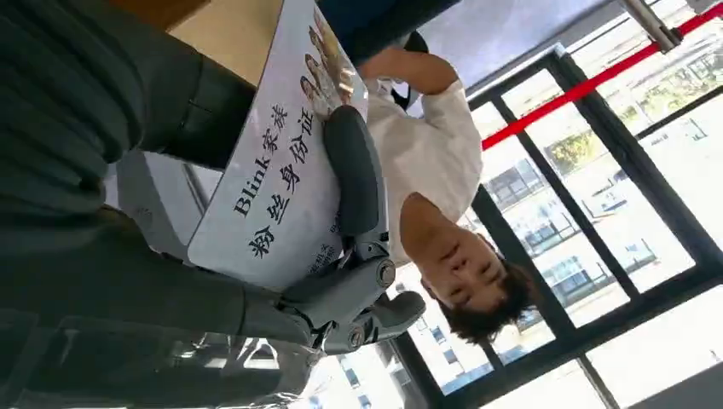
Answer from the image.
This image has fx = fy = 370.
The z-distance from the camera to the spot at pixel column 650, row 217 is 329 cm.
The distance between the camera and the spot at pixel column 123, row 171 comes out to 131 cm.
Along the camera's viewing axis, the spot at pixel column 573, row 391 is 336 cm out.
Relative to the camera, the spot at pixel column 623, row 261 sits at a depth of 330 cm.
